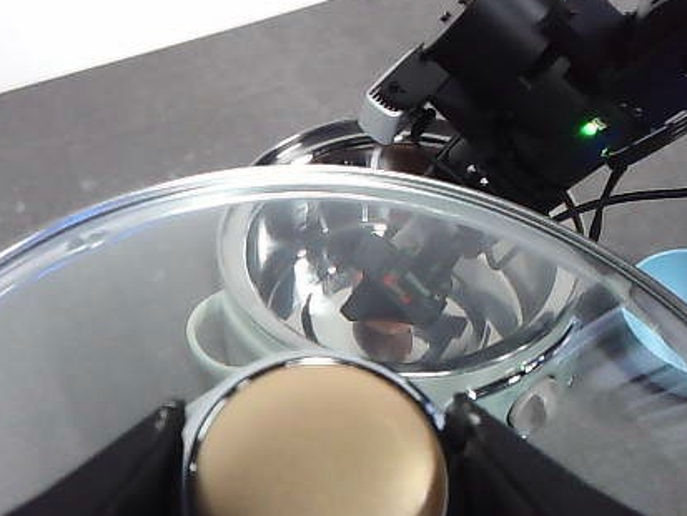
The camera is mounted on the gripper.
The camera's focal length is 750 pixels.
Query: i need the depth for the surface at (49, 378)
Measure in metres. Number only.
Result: 0.188
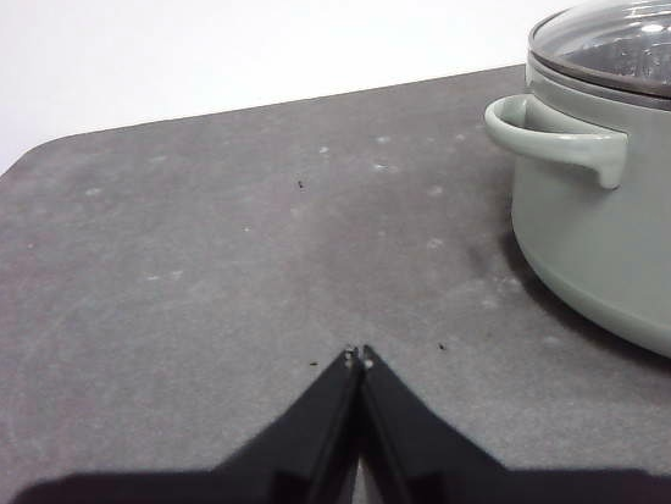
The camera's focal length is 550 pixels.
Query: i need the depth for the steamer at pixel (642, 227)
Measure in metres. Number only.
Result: 0.231
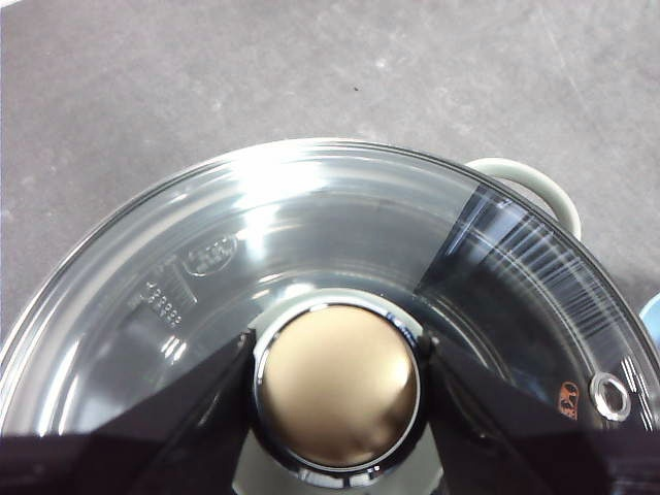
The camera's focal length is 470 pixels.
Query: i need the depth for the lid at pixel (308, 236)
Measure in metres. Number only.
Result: 0.223
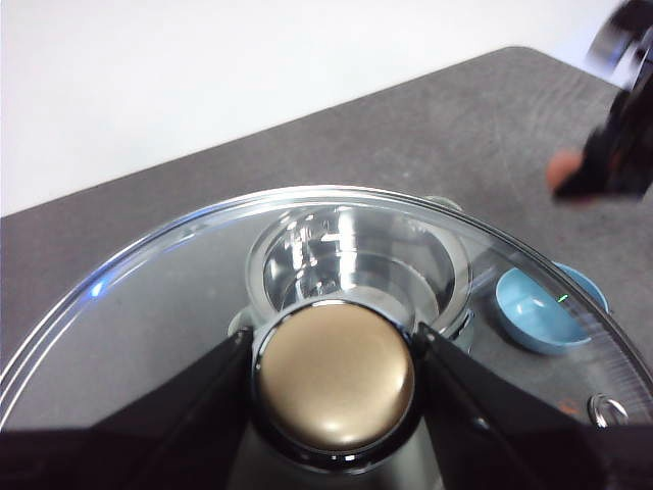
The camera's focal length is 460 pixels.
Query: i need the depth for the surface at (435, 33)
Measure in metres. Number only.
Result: 1.006
